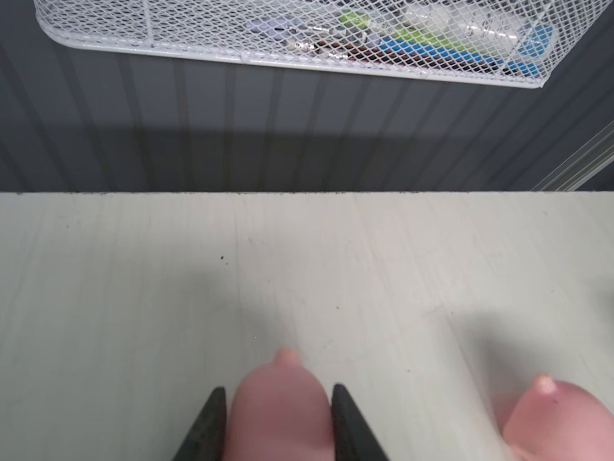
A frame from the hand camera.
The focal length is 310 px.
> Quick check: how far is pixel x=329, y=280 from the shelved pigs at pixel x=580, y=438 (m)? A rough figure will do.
approximately 0.09 meters
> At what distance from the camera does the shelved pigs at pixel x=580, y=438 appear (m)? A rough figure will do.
approximately 0.10 meters
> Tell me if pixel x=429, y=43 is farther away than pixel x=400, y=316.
yes
